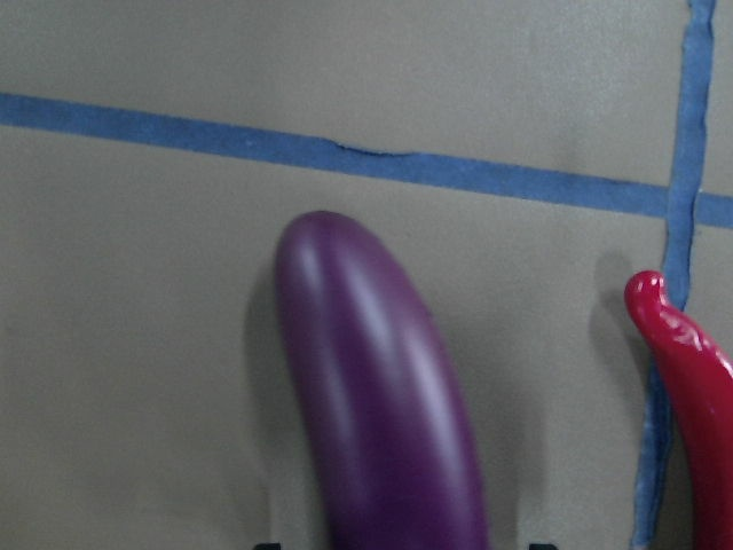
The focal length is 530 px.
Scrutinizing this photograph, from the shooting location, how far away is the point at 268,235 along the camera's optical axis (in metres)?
0.162

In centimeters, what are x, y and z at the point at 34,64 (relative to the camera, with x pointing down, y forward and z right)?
(-6.6, 16.3, -10.2)

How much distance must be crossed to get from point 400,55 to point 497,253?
0.068 meters

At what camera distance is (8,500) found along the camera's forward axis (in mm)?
158

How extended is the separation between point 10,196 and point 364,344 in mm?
118

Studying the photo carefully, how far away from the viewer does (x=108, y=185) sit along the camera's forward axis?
16.2 cm

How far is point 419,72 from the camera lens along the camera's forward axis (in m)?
0.164

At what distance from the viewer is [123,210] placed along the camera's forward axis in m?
0.162

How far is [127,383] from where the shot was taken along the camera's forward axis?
0.160 metres

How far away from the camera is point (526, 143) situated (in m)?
0.164

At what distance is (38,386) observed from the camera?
0.159 m

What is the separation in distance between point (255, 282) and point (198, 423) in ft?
0.149

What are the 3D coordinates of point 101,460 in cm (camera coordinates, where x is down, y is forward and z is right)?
(5.4, 15.9, -7.9)

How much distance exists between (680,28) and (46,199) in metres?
0.203

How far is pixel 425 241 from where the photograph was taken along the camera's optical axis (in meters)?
0.162

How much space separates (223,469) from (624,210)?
0.474 ft

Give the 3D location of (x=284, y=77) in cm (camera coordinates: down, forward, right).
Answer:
(-6.2, 16.4, -2.5)
